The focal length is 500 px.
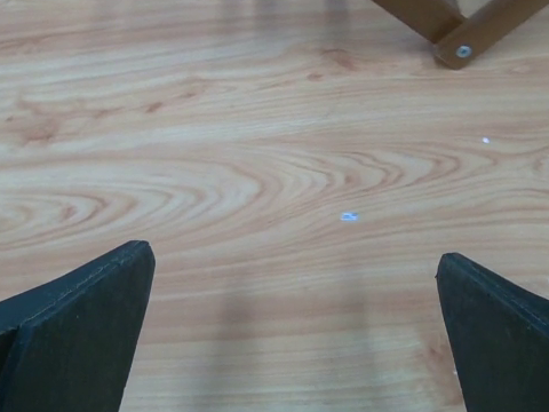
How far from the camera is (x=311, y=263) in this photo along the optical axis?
0.231m

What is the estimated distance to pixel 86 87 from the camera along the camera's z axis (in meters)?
0.312

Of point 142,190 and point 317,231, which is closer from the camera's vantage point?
point 317,231

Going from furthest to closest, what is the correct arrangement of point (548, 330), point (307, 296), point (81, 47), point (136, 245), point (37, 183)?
1. point (81, 47)
2. point (37, 183)
3. point (307, 296)
4. point (136, 245)
5. point (548, 330)

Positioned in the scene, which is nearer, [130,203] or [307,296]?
[307,296]

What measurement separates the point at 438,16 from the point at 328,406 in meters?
0.200

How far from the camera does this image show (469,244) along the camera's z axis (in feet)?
0.735

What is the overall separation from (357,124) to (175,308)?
0.134 metres

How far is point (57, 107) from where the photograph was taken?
1.009 ft

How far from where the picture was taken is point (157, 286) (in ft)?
0.781

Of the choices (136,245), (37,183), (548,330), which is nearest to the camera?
(548,330)

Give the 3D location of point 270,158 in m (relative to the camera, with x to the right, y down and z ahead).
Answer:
(-0.002, -0.025, 0.265)

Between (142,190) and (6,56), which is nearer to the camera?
(142,190)

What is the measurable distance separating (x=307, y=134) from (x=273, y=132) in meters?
0.019

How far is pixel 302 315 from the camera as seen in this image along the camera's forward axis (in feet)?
0.722

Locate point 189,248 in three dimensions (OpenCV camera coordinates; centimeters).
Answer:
(-4.1, 2.1, 24.5)

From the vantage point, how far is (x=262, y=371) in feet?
0.692

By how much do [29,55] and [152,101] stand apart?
10.6 centimetres

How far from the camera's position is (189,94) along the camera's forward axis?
297 millimetres

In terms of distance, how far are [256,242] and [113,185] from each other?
8.9 cm

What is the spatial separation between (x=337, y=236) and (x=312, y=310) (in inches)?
1.50

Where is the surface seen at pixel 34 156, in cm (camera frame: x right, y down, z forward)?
(-13.8, -2.9, 29.0)

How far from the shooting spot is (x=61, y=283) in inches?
4.42
